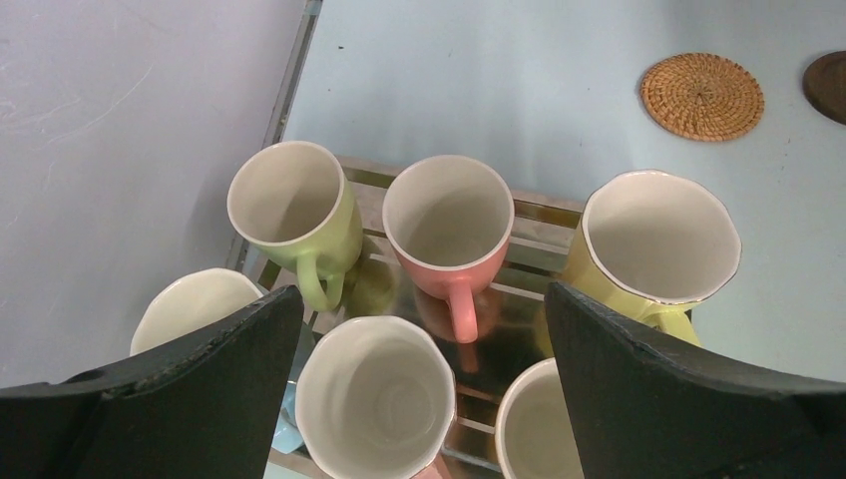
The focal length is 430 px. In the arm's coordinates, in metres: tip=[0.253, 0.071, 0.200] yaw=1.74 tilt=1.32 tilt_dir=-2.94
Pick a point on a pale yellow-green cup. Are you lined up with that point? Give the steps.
Pale yellow-green cup: at (653, 244)
Where the gripper would land if lowered straight down: (455, 376)
Error right in the picture ≈ 0.134 m
Error up in the picture ≈ 0.069 m
Picture right, in the arm's axes = (cos(yaw), sin(yaw)) = (cos(1.74), sin(1.74)) = (-0.168, 0.986)
Picture up, in the arm's axes = (-sin(yaw), cos(yaw)) = (-0.986, -0.168)
Move = error right × picture right + error up × picture up = 0.134 × (-0.168, 0.986) + 0.069 × (-0.986, -0.168) = (-0.091, 0.121) m
Goal = tip + move = (0.253, 0.071) + (-0.091, 0.121) = (0.162, 0.192) m
Distance to move = √((-0.091)² + 0.121²) = 0.151 m
Lined up (within 0.02 m)? 0.151 ≥ 0.02, so no
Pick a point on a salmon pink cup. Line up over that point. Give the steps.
Salmon pink cup: at (449, 225)
Where the gripper would land if lowered straight down: (455, 376)
Error right in the picture ≈ 0.000 m
Error up in the picture ≈ 0.111 m
Picture right, in the arm's axes = (cos(yaw), sin(yaw)) = (cos(1.74), sin(1.74)) = (-0.168, 0.986)
Picture up, in the arm's axes = (-sin(yaw), cos(yaw)) = (-0.986, -0.168)
Move = error right × picture right + error up × picture up = 0.000 × (-0.168, 0.986) + 0.111 × (-0.986, -0.168) = (-0.109, -0.019) m
Goal = tip + move = (0.253, 0.071) + (-0.109, -0.019) = (0.144, 0.052) m
Distance to move = √((-0.109)² + (-0.019)²) = 0.111 m
Lined up before the move (within 0.02 m)? 0.111 ≥ 0.02, so no
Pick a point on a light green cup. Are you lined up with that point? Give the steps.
Light green cup: at (293, 205)
Where the gripper would land if lowered straight down: (455, 376)
Error right in the picture ≈ -0.122 m
Error up in the picture ≈ 0.125 m
Picture right, in the arm's axes = (cos(yaw), sin(yaw)) = (cos(1.74), sin(1.74)) = (-0.168, 0.986)
Picture up, in the arm's axes = (-sin(yaw), cos(yaw)) = (-0.986, -0.168)
Move = error right × picture right + error up × picture up = -0.122 × (-0.168, 0.986) + 0.125 × (-0.986, -0.168) = (-0.103, -0.141) m
Goal = tip + move = (0.253, 0.071) + (-0.103, -0.141) = (0.150, -0.070) m
Distance to move = √((-0.103)² + (-0.141)²) = 0.175 m
Lined up (within 0.02 m)? 0.175 ≥ 0.02, so no
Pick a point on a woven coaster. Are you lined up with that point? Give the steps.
Woven coaster: at (701, 96)
Where the gripper would land if lowered straight down: (455, 376)
Error right in the picture ≈ 0.241 m
Error up in the picture ≈ 0.251 m
Picture right, in the arm's axes = (cos(yaw), sin(yaw)) = (cos(1.74), sin(1.74)) = (-0.168, 0.986)
Picture up, in the arm's axes = (-sin(yaw), cos(yaw)) = (-0.986, -0.168)
Move = error right × picture right + error up × picture up = 0.241 × (-0.168, 0.986) + 0.251 × (-0.986, -0.168) = (-0.288, 0.195) m
Goal = tip + move = (0.253, 0.071) + (-0.288, 0.195) = (-0.035, 0.266) m
Distance to move = √((-0.288)² + 0.195²) = 0.348 m
Lined up (within 0.02 m)? 0.348 ≥ 0.02, so no
